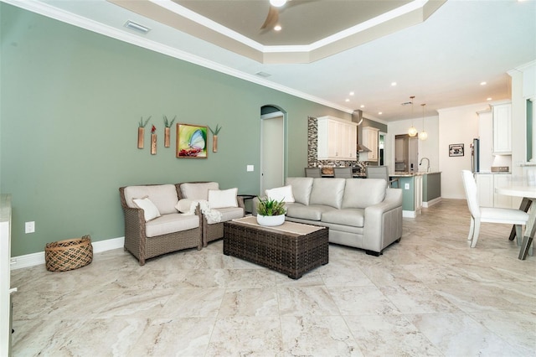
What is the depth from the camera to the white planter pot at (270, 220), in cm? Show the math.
Opposite edges: (256, 220), (285, 220)
Real size across the line of sight ≈ 31.9 cm
Size in pixels = 285 - 256 = 29 px
Focal length ≈ 260 px
Distance = focal length · real size / size in pixels = 260 · 31.9 / 29 = 286.0 cm
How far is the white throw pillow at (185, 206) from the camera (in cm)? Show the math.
Opposite edges: (175, 207), (193, 201)
Real size across the line of sight ≈ 26.3 cm
Size in pixels = √((193 - 175)² + (207 - 201)²) = 19 px
Distance = focal length · real size / size in pixels = 260 · 26.3 / 19 = 359.9 cm
